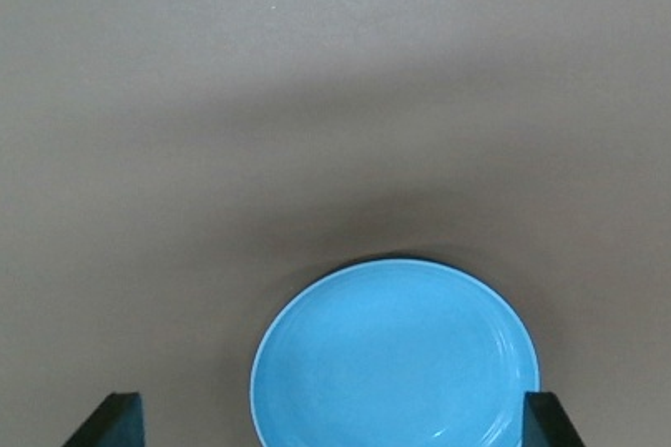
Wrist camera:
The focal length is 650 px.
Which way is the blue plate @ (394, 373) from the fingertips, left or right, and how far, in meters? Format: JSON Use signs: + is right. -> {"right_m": 0.023}
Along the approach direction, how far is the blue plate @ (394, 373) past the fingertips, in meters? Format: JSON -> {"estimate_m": 0.283}
